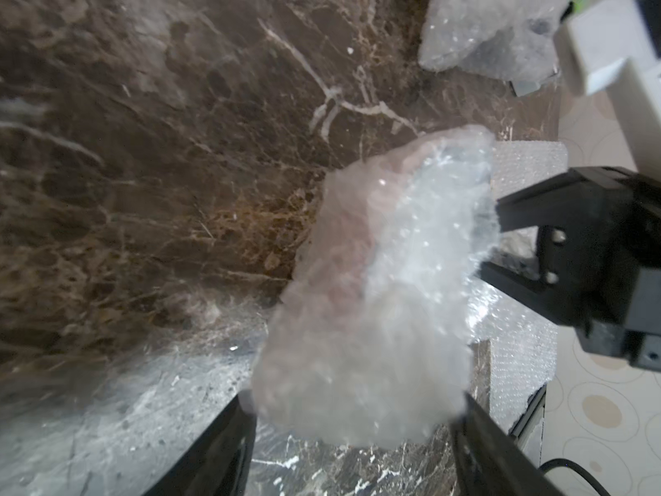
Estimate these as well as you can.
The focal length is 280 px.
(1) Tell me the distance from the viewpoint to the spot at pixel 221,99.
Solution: 12.4 centimetres or so.
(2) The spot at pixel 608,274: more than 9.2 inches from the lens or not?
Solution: No.
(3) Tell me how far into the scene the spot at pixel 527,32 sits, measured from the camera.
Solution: About 17.2 centimetres from the camera.
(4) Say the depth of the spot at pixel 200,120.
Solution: Around 12.0 centimetres.
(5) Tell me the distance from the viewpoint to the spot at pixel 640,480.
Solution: Around 46.9 centimetres.
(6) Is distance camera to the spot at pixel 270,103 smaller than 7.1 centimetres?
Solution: No.
